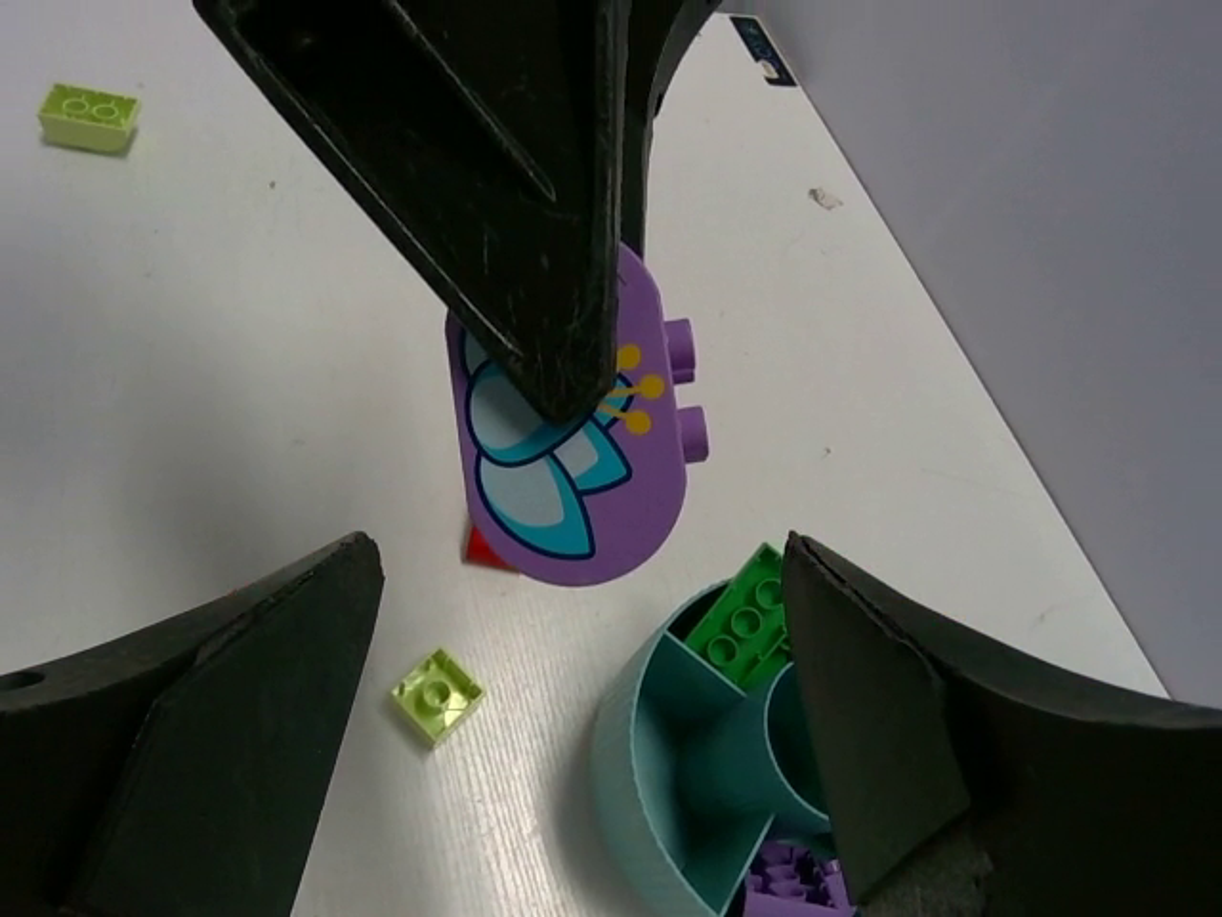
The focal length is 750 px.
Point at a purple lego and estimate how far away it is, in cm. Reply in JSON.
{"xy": [575, 505], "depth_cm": 12.9}
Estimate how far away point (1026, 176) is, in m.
0.538
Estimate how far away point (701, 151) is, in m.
0.637
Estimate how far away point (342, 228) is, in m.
0.488
